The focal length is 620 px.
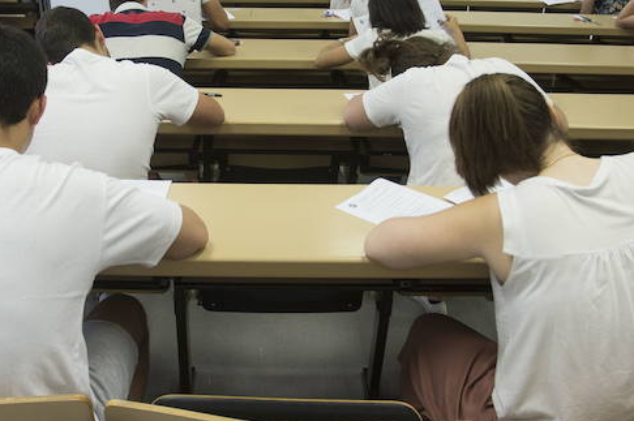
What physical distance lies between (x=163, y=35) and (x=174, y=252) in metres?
1.47

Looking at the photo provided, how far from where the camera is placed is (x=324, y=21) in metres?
3.86

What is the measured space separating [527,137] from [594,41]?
11.7 ft

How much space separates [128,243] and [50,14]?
51.4 inches

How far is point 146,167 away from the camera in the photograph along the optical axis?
1925 mm

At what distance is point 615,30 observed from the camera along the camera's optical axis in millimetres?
4106

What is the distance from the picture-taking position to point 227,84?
346cm

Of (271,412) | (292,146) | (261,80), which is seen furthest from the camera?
(261,80)

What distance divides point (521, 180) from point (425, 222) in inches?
7.6

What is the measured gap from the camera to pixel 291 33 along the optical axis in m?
3.90

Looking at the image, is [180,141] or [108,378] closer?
[108,378]

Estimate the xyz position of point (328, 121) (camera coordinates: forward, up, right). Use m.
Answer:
(2.16, 0.31, 0.03)

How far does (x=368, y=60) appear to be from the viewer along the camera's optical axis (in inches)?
94.9

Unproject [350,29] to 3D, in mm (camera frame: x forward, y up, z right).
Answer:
(3909, 1151, 200)

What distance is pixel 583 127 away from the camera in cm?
230

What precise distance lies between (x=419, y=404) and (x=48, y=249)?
91cm

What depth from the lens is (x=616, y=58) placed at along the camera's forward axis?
327 centimetres

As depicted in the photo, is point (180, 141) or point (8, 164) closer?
point (8, 164)

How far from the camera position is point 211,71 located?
10.0 ft

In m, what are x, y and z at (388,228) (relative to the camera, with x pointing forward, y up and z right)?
(1.31, -0.04, 0.14)

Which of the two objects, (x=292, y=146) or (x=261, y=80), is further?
(x=261, y=80)

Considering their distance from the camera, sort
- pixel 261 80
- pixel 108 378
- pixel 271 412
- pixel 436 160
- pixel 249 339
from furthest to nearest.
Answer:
pixel 261 80
pixel 249 339
pixel 436 160
pixel 108 378
pixel 271 412

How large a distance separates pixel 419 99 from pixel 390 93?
11cm
